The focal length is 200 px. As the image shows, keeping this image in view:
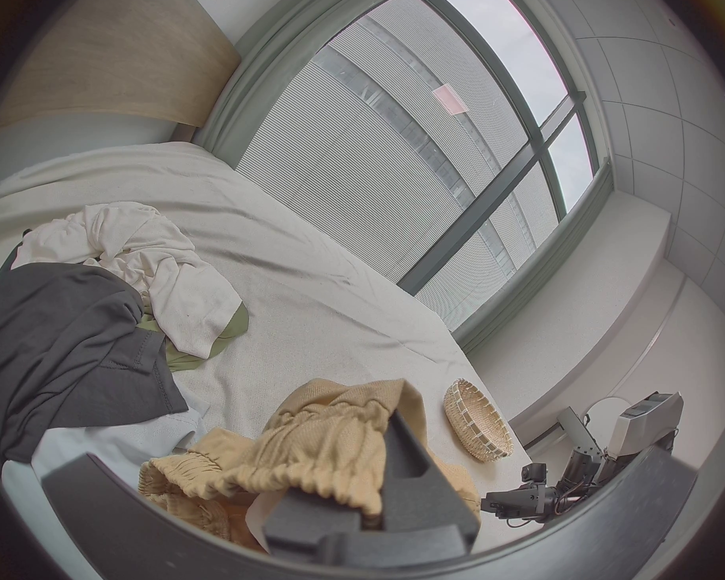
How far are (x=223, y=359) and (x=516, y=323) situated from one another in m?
2.21

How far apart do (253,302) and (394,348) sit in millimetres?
420

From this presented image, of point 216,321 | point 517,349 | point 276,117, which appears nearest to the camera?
point 216,321

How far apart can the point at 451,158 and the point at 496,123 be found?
47.8 centimetres

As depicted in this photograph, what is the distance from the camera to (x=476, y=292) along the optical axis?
5.365 ft

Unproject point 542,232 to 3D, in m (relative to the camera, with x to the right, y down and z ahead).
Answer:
(1.634, -0.532, 1.456)

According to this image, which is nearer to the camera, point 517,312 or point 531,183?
point 531,183

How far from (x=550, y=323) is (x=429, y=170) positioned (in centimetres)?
167.1

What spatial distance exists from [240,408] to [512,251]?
1981 mm

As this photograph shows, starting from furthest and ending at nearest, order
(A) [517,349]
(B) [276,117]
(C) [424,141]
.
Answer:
1. (A) [517,349]
2. (C) [424,141]
3. (B) [276,117]

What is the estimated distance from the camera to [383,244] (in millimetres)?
1358

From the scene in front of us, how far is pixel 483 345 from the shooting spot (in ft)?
5.92

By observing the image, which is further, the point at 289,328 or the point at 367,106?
the point at 367,106

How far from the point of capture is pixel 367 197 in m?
1.17

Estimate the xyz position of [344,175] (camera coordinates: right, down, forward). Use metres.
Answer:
(-0.101, -0.649, 1.071)

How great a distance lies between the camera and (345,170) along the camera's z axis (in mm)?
1056

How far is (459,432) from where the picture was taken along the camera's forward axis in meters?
0.41

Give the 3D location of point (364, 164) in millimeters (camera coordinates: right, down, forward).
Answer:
(8, -713, 1060)

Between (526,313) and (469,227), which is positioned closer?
(469,227)

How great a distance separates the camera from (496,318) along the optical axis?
168.5cm

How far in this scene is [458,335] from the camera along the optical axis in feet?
5.64

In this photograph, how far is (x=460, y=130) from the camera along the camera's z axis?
102.4 centimetres

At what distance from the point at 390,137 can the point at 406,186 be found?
30.5 cm
